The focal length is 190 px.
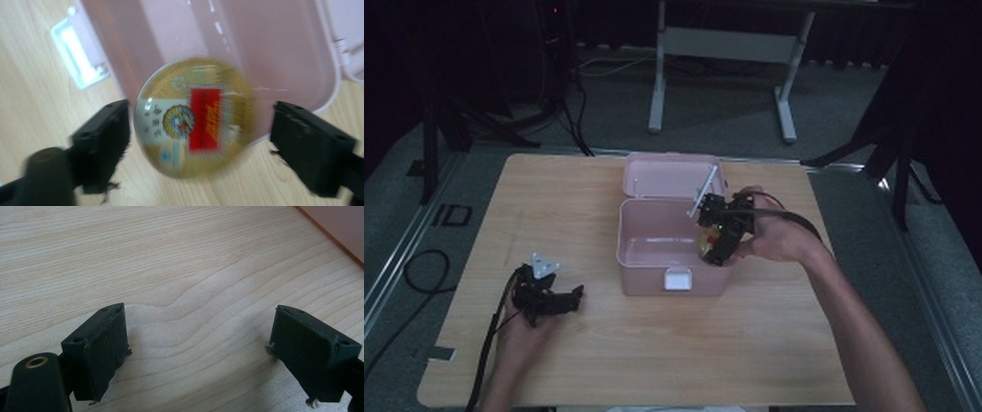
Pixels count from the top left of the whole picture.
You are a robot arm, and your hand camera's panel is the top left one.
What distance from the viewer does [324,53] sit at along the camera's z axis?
0.149 m

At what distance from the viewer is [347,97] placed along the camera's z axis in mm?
300

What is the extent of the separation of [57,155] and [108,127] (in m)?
0.019

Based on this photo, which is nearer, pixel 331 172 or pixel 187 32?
pixel 331 172

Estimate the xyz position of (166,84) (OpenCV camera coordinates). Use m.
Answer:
(-0.007, -0.008, 0.087)

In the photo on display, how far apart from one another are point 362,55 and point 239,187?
22.3cm

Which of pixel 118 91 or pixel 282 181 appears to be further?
pixel 282 181

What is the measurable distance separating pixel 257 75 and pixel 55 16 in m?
0.256

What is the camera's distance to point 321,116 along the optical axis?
29.6cm

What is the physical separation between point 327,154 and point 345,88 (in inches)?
12.56

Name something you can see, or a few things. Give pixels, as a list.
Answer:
- round yellow packet (195,116)

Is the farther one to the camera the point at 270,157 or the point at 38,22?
the point at 270,157

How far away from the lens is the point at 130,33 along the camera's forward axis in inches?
9.13

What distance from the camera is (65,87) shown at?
8.95 inches

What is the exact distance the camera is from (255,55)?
0.763 ft

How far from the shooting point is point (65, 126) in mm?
232

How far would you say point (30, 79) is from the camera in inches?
8.64

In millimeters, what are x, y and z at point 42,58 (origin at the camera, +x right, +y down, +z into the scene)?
(-165, -52, 219)
